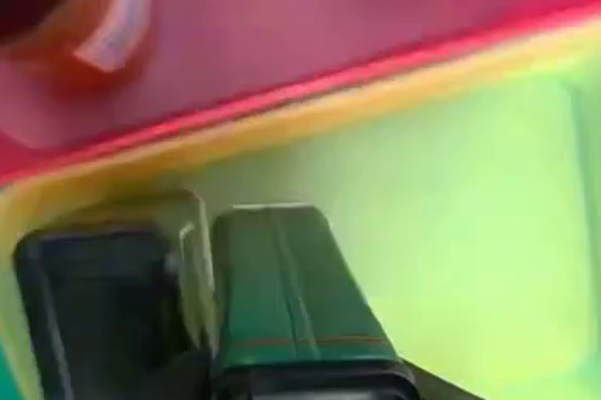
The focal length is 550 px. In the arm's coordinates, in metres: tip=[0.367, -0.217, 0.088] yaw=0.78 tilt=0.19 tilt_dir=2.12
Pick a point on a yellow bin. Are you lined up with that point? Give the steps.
Yellow bin: pixel (534, 176)
Where the gripper would land: (293, 374)
Gap right in the picture ≈ 0.092 m
Gap up in the picture ≈ 0.041 m
Picture right, in the arm's axes = (cos(yaw), sin(yaw)) = (cos(0.78), sin(0.78)) = (0.711, 0.703)
Picture up, in the arm's axes = (-sin(yaw), cos(yaw)) = (-0.703, 0.711)
Move = gap right * picture right + gap up * picture up = 0.092 * (0.711, 0.703) + 0.041 * (-0.703, 0.711) = (0.037, 0.094) m
Target = tip + move = (0.367, -0.217) + (0.037, 0.094) = (0.404, -0.123) m
Length of the move = sqrt(0.037^2 + 0.094^2) = 0.101 m
Lined up (within 0.02 m)? 0.101 >= 0.02, so no
